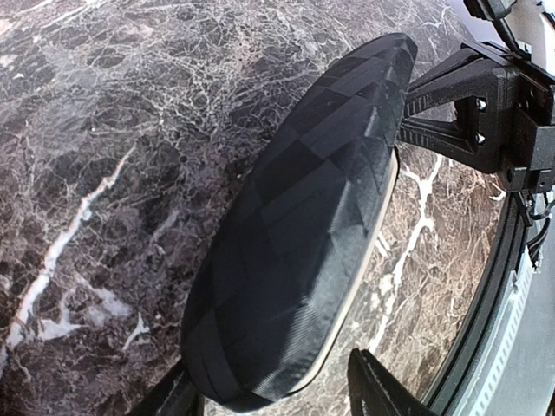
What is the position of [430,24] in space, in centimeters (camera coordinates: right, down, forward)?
(20.7, -23.8, 29.5)

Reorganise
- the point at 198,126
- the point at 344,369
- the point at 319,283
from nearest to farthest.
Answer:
the point at 319,283 → the point at 344,369 → the point at 198,126

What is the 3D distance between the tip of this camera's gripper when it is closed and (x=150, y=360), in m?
0.057

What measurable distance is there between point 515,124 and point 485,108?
0.021 m

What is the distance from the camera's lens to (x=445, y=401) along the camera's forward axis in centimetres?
17.9

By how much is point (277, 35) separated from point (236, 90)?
2.33 inches

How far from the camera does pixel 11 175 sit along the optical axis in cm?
9.6

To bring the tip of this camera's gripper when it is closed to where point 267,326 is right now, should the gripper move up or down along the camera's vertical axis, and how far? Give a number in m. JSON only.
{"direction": "up", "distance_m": 0.032}

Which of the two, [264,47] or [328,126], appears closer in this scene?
[328,126]

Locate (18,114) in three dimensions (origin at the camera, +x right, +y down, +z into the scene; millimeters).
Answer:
(-119, -44, 100)

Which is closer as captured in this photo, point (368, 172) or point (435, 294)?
point (368, 172)

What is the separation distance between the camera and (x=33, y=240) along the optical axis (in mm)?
97

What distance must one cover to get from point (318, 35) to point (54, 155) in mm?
186

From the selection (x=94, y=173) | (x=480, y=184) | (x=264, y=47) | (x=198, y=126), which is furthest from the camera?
(x=480, y=184)

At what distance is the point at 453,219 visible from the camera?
0.215 meters

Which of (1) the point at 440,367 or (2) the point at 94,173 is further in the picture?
(1) the point at 440,367

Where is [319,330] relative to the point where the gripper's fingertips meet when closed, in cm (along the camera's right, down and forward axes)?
(0.7, -3.1, -4.0)

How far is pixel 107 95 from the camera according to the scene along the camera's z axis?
0.399 ft

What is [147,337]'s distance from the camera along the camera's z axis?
0.363ft

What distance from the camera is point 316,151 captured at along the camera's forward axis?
0.078 metres

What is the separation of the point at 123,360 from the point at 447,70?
0.220 m

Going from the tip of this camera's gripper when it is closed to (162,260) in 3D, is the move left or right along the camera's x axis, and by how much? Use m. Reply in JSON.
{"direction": "left", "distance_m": 0.048}

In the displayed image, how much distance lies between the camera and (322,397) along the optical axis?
5.40 inches

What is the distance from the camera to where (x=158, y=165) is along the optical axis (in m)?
0.127

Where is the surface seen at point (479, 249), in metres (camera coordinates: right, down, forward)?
(0.197, 0.038, 0.230)

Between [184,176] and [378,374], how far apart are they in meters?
0.111

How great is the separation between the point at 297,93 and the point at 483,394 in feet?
1.051
